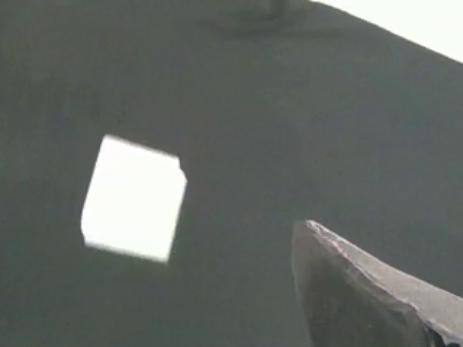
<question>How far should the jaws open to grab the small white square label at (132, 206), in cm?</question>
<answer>5.4 cm</answer>
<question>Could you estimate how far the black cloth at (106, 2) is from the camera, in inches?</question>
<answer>12.7 in</answer>
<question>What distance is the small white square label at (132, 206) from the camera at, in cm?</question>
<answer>32.1 cm</answer>
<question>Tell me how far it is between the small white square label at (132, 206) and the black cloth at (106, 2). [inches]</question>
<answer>4.6 in</answer>
